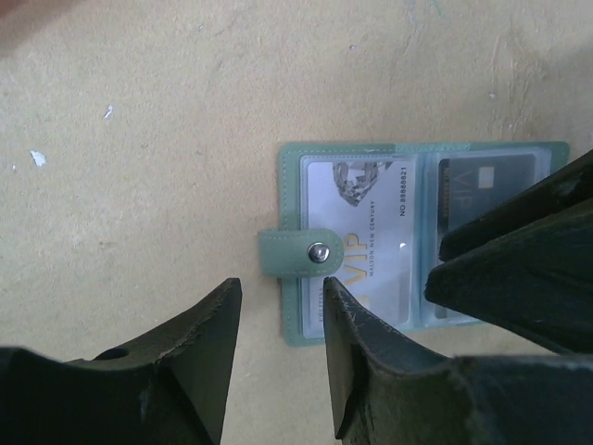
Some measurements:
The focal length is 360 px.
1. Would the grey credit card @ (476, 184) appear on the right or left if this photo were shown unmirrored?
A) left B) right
B
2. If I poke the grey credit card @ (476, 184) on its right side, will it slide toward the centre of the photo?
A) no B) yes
B
